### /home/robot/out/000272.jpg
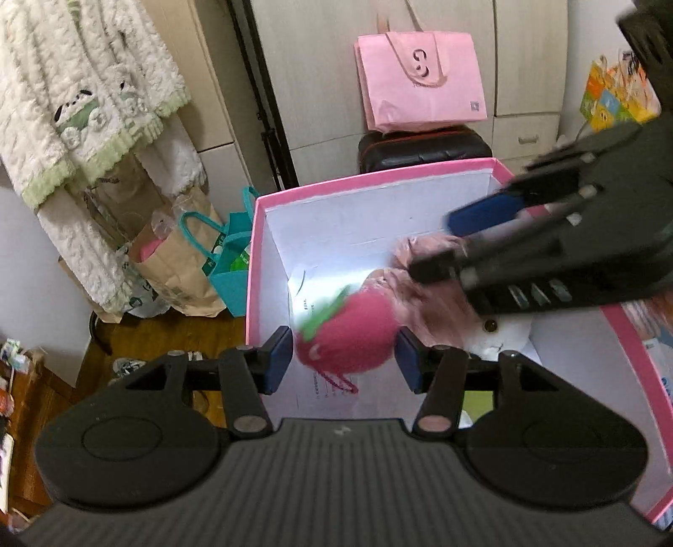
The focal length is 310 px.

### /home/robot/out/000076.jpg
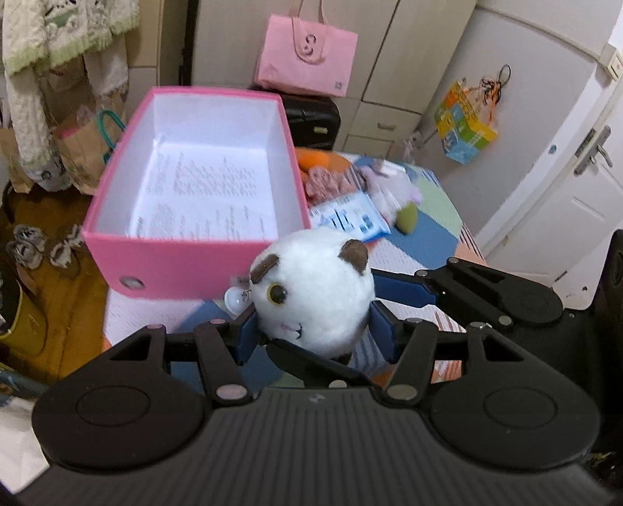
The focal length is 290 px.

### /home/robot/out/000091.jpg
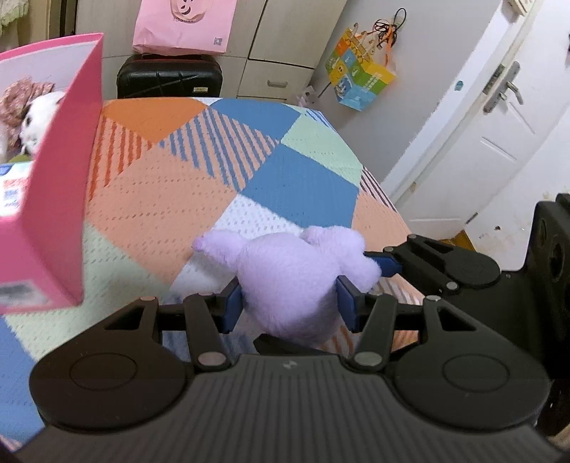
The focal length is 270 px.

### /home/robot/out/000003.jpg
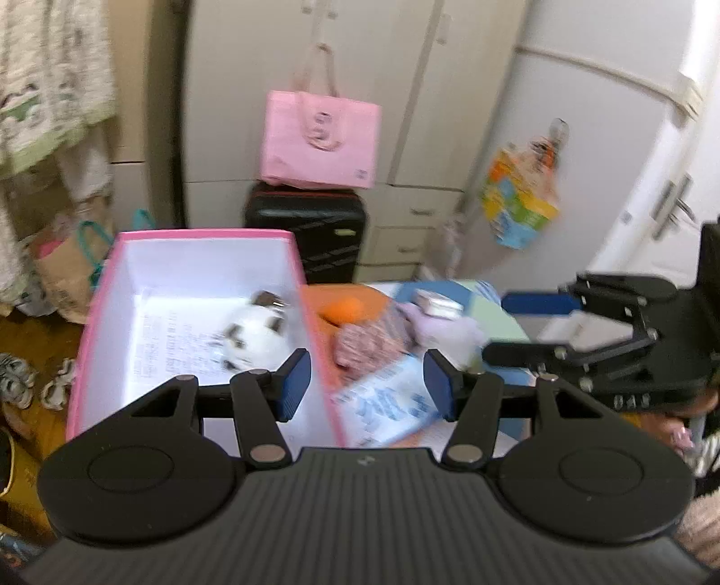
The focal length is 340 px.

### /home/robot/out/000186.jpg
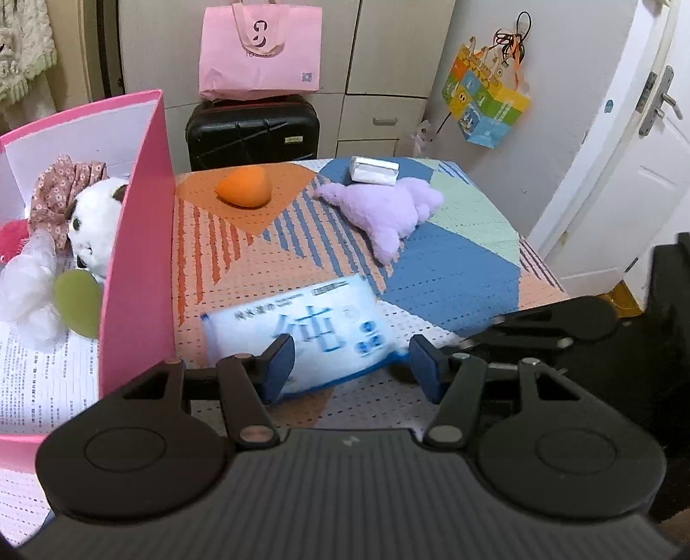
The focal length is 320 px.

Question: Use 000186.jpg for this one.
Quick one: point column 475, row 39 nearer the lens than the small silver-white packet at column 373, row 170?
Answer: No

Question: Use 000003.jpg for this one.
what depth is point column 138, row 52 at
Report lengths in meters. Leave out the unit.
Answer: 0.667

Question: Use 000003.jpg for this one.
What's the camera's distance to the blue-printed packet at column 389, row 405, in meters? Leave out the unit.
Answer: 0.314

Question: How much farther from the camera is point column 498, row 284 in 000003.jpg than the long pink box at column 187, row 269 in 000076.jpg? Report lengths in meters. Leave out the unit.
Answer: 0.904

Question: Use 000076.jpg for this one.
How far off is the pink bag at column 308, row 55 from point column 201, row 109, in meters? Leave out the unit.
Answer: 0.633

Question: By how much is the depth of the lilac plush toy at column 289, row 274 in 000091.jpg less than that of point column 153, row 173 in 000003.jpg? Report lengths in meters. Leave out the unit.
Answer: 0.848

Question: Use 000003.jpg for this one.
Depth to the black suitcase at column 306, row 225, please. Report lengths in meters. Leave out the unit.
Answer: 0.915

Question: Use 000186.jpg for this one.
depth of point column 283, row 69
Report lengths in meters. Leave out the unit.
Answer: 0.703

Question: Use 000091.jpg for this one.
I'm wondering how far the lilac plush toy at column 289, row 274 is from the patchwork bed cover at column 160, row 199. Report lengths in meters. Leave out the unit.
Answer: 0.160

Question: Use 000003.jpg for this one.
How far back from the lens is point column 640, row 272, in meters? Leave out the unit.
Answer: 0.786

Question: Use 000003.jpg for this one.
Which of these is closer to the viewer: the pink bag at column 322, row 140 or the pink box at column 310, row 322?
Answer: pink box

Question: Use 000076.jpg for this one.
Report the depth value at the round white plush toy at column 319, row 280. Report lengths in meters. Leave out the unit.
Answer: 0.126

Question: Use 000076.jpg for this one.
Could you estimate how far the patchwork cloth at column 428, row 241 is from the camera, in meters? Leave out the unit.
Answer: 0.460

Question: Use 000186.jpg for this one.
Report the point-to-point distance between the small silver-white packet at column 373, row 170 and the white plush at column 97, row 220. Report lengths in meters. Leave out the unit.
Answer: 0.235

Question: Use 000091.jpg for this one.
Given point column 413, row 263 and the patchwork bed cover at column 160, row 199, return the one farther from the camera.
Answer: patchwork bed cover at column 160, row 199

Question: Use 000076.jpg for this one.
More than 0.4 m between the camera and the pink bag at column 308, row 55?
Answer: Yes

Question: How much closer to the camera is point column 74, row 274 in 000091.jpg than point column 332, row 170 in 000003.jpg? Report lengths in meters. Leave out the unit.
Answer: 0.768

